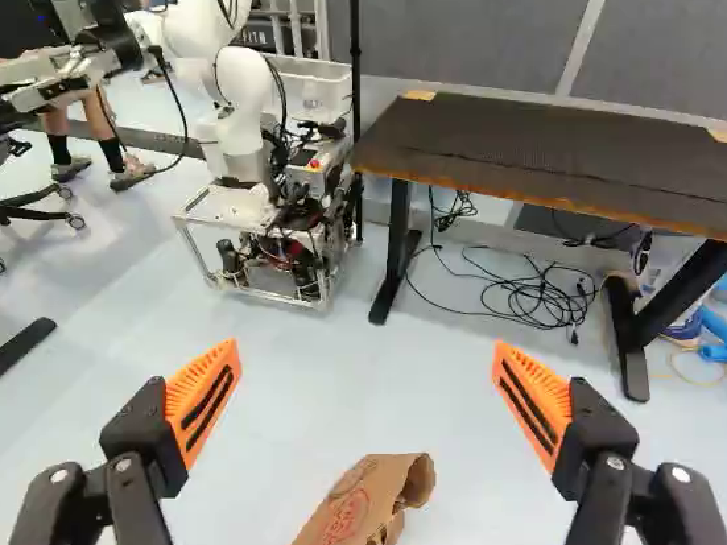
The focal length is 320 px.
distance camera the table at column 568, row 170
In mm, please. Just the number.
732
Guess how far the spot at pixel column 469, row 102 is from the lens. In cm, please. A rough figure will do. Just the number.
108
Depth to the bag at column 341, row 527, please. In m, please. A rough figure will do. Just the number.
0.60
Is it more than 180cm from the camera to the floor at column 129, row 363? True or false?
False
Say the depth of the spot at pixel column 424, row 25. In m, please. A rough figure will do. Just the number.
1.08
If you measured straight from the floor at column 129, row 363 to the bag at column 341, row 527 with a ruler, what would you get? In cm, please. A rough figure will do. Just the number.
93
